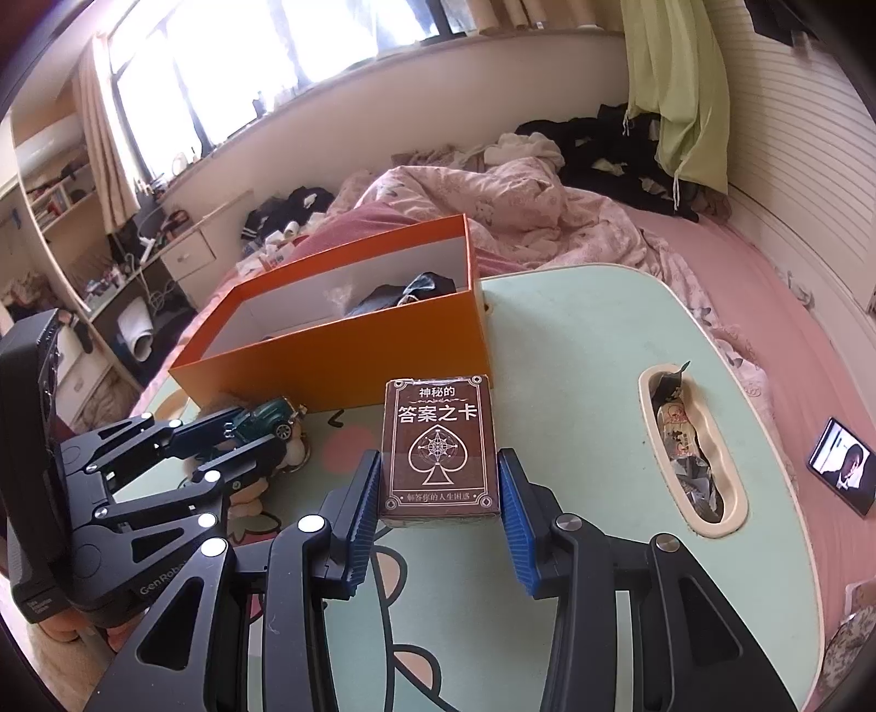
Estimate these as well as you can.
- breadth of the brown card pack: 37 millimetres
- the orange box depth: 308 millimetres
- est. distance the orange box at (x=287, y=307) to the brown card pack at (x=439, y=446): 260 millimetres
